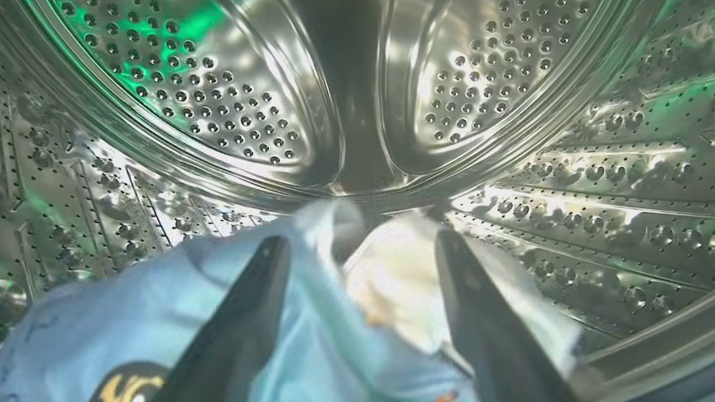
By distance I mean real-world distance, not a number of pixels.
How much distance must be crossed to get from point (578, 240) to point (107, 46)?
14.42 inches

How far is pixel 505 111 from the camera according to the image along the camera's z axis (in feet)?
1.075

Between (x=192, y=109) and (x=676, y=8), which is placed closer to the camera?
(x=676, y=8)

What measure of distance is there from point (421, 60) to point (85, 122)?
0.262 meters

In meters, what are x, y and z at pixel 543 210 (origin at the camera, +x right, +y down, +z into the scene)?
(0.139, 0.007, 0.298)

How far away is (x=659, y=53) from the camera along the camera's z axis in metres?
0.243

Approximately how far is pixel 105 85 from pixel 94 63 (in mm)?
17

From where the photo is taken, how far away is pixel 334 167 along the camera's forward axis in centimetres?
37.9

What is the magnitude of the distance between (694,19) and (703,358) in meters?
0.208

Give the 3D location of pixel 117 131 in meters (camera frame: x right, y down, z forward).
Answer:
(-0.188, -0.054, 0.316)

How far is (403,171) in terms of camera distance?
37.9 centimetres

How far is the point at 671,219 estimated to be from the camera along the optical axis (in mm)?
221

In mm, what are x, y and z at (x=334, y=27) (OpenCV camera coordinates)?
(-18, -133, 301)

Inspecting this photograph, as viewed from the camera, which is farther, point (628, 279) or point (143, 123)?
point (143, 123)

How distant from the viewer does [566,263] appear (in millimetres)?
265

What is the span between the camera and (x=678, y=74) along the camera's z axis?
23.2 cm

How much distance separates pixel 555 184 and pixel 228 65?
272 millimetres

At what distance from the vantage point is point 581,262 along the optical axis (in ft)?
0.844

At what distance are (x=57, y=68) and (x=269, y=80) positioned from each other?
0.498ft

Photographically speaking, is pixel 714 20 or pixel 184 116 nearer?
pixel 714 20

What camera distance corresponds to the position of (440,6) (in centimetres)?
29.1
